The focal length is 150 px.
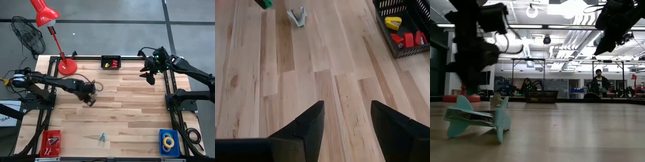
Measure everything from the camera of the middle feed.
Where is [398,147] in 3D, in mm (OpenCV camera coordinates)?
(36, 32, 65)

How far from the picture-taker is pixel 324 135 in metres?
0.28

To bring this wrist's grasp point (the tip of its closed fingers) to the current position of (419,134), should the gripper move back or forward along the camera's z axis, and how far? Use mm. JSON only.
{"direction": "back", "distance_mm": 52}

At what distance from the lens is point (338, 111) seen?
29.3 cm

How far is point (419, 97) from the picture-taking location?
0.888 feet

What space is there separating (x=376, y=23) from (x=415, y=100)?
214 mm

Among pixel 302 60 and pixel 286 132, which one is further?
pixel 302 60

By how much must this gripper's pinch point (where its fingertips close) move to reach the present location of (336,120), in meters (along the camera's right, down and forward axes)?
(0.009, 0.059, 0.180)

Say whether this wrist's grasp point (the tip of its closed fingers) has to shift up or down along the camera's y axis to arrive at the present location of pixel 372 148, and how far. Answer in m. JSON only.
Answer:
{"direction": "down", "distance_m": 0.103}

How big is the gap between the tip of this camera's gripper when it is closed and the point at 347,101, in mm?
194

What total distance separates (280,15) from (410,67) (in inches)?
15.05

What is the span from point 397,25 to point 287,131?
1.196 ft

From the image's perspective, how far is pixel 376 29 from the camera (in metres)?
0.36

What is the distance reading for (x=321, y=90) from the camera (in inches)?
12.55

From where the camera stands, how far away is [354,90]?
304 millimetres

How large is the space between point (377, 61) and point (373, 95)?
0.08 m

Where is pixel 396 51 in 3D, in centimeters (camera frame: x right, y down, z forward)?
(15.5, -6.2, 29.0)

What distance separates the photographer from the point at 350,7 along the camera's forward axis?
0.40m

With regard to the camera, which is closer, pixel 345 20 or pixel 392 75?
pixel 392 75

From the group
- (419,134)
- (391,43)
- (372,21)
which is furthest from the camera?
(372,21)

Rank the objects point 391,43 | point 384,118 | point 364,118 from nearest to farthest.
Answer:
point 384,118
point 364,118
point 391,43

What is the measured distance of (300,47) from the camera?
37.8 centimetres

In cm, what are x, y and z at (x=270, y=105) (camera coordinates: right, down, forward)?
(-11.3, 5.3, 32.8)

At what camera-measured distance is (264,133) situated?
30.5 cm

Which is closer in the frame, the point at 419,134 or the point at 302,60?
the point at 419,134

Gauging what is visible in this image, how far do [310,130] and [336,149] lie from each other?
22.5 centimetres

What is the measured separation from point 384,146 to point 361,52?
0.936ft
